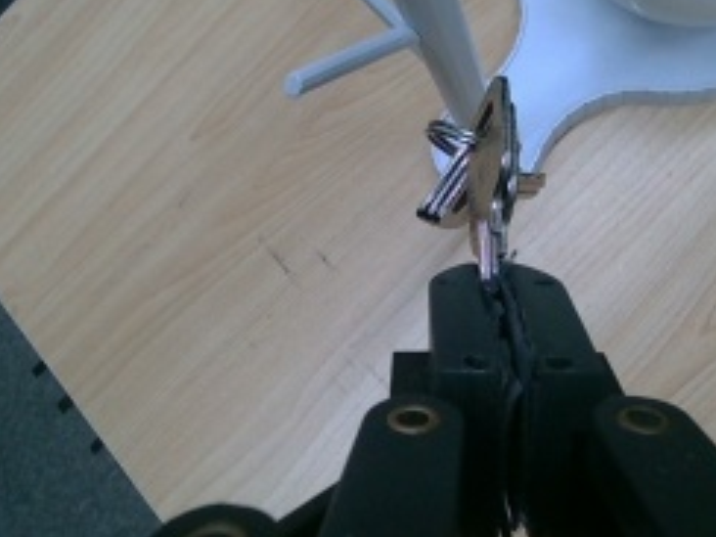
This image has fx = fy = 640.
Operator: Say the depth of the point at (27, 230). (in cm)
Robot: Around 42.9cm.
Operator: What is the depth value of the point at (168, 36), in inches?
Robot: Around 16.6in.
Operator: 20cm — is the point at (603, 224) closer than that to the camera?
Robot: No.
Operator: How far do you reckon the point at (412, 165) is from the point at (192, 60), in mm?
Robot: Around 163mm.
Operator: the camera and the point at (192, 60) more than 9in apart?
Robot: Yes.
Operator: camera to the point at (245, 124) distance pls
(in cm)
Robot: Around 39.3cm.
